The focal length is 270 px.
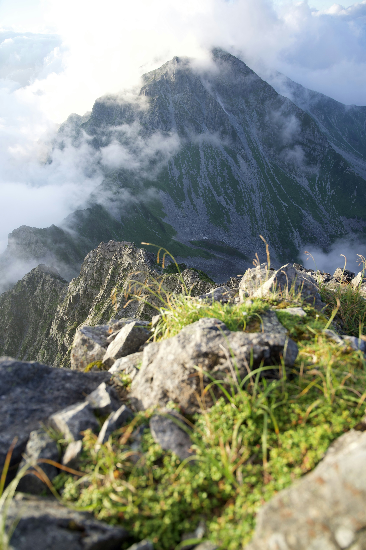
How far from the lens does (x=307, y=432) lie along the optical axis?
376 cm

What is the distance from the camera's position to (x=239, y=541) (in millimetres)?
2848

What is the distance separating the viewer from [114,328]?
987cm

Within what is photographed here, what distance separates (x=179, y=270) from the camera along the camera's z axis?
16.2 ft

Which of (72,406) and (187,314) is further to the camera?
(187,314)

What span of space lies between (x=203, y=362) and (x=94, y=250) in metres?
64.8

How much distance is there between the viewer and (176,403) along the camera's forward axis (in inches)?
191

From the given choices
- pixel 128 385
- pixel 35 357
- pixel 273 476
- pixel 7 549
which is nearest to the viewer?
pixel 7 549

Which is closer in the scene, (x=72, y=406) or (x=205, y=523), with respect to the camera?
(x=205, y=523)

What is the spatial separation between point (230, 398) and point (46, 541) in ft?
9.27

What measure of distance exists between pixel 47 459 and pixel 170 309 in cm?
435

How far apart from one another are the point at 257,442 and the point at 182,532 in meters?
1.45

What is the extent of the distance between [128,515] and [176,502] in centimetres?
58

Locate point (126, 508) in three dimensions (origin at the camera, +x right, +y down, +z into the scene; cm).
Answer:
(-67, 278, 321)

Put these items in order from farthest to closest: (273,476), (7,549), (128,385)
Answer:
(128,385)
(273,476)
(7,549)

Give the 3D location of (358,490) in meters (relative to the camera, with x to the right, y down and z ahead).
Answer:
(1.66, 2.04, 2.55)

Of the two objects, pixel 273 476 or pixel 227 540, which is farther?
pixel 273 476

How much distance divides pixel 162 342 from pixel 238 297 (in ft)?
12.7

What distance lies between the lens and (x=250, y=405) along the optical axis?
4219mm

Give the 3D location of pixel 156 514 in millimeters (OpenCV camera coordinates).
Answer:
(-314, 2839, 3193)

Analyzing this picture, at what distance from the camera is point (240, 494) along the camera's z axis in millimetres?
3293

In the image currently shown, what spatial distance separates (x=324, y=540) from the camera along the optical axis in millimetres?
2457

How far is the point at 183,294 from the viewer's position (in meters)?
8.58
